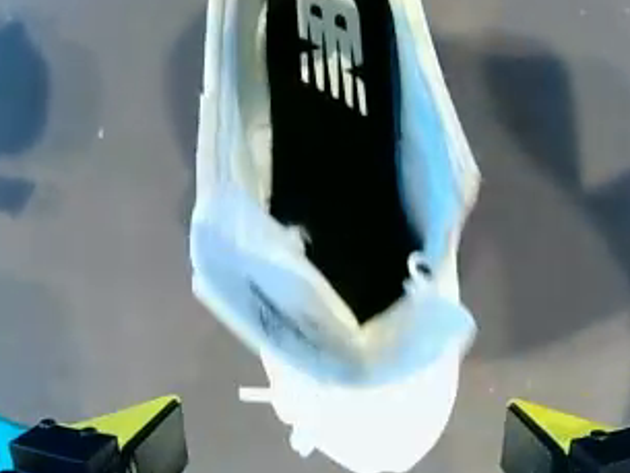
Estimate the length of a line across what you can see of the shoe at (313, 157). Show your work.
Real size: about 8.6 cm
Edges: (197, 154), (475, 162)
Size in the image = sqrt((475 - 197)^2 + (162 - 154)^2) = 278 px
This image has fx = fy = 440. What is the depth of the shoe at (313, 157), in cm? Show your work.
Depth = focal length * real size / size in the image = 440 * 8.6 / 278 = 13.6 cm
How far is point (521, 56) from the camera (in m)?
0.209
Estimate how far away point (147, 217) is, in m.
0.235
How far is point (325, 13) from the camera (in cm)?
16.7
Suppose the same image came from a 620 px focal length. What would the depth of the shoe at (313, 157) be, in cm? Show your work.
Depth = focal length * real size / size in the image = 620 * 8.6 / 278 = 19.2 cm
